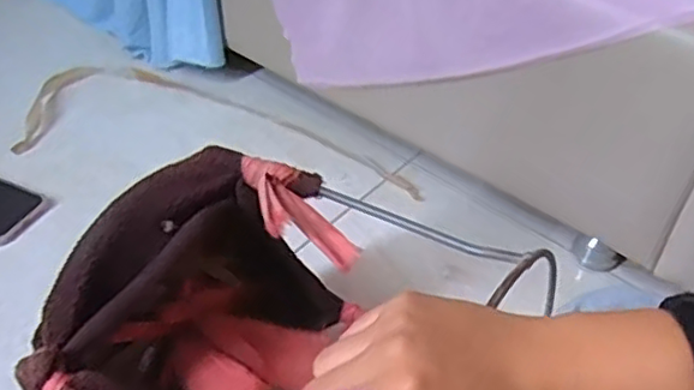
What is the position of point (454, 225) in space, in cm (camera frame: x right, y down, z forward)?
(12.7, 3.5, 83.0)

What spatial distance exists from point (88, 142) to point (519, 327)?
2.297 ft

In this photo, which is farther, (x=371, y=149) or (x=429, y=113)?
(x=371, y=149)

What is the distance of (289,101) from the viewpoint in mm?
967

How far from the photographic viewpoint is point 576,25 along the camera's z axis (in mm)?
608

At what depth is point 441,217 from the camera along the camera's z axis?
2.725 ft

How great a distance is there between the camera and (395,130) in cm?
82.9

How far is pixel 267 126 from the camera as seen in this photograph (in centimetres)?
92.9

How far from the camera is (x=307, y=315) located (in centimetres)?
61.5

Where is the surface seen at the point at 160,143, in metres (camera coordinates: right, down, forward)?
(-0.234, -0.066, 0.908)

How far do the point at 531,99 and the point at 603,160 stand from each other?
3.60 inches

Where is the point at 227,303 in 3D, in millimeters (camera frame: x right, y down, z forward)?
(-95, 86, 580)

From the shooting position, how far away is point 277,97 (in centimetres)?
97.1

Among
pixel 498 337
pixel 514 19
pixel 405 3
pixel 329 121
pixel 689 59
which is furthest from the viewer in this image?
pixel 329 121

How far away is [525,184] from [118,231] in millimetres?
440

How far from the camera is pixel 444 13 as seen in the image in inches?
27.51

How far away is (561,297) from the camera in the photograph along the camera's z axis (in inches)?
31.53

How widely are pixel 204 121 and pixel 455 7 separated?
395mm

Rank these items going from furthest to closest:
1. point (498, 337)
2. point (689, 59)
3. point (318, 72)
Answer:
point (318, 72) > point (689, 59) > point (498, 337)

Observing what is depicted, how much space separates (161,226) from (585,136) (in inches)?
15.88

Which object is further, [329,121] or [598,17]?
[329,121]

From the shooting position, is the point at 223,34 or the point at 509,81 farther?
the point at 223,34

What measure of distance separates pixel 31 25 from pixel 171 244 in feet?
2.44
